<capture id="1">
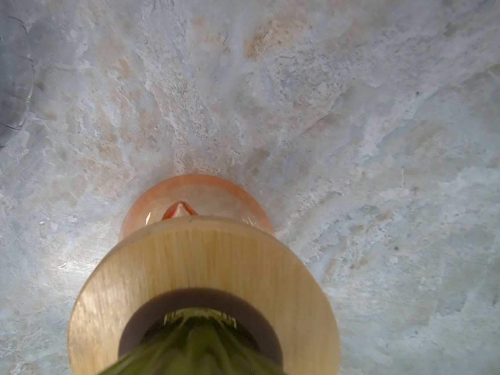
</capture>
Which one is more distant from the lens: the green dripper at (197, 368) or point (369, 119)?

point (369, 119)

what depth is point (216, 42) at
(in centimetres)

about 16.7 cm

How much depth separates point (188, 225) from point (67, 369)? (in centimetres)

about 11.5 cm

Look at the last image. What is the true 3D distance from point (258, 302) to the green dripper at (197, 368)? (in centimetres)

about 3.3 cm

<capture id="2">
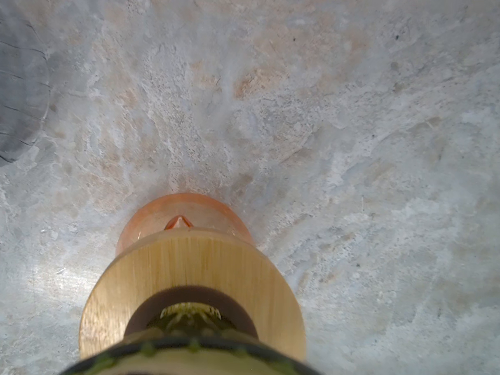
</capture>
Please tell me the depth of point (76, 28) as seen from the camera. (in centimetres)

about 17.2 cm

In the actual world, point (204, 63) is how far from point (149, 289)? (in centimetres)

about 14.6 cm

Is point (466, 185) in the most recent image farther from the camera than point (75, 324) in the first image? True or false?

true

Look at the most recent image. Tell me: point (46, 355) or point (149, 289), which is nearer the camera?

point (149, 289)

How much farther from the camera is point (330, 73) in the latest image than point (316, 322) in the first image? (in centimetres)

11.1 cm

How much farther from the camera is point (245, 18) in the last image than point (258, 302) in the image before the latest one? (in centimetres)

9.9 cm

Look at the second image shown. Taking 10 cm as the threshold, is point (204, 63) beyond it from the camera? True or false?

true

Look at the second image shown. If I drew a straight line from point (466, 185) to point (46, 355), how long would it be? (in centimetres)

about 35.6 cm

